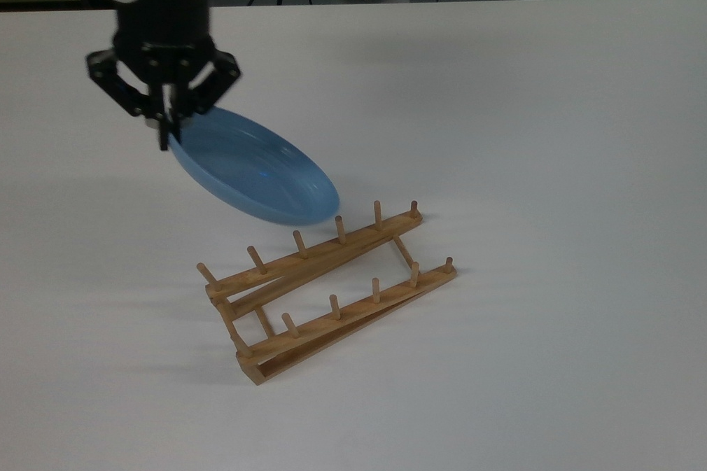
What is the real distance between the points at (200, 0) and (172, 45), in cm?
4.3
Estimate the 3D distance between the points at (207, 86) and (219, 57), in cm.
3.3
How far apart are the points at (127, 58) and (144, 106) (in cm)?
5.4
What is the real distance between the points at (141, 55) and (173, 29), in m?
0.052
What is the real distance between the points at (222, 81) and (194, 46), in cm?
4.3
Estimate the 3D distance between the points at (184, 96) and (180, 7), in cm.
9.7
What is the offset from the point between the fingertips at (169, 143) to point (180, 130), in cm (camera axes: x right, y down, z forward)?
1.8, -1.0, -1.9
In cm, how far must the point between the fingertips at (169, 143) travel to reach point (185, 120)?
3.6
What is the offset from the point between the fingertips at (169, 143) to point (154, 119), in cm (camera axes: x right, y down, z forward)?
0.1, -1.7, -3.9
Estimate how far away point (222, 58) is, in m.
0.570
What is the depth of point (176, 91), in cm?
56.4
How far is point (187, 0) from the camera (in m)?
0.490
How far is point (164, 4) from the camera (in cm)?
48.2
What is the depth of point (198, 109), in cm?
58.8
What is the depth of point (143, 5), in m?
0.480
